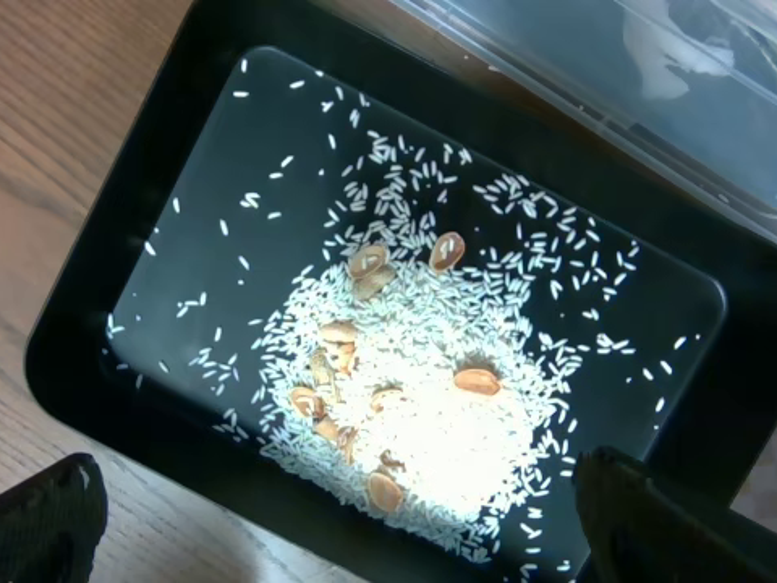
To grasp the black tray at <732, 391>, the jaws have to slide right.
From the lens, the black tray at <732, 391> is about 0.220 m away.
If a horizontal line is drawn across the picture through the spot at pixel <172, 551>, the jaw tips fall above it.
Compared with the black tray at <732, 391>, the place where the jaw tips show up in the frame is lower.
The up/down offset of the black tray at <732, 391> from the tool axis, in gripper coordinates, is 0.062 m down.
